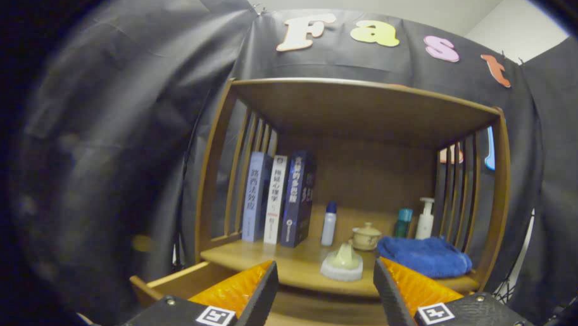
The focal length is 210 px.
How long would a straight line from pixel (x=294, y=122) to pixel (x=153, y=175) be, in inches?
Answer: 20.9
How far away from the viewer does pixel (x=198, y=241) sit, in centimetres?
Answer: 35.1
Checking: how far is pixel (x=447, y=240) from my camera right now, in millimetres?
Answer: 397
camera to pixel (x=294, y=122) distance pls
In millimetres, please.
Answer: 610
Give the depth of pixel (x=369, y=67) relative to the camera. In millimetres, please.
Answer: 756
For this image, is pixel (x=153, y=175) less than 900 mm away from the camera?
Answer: yes
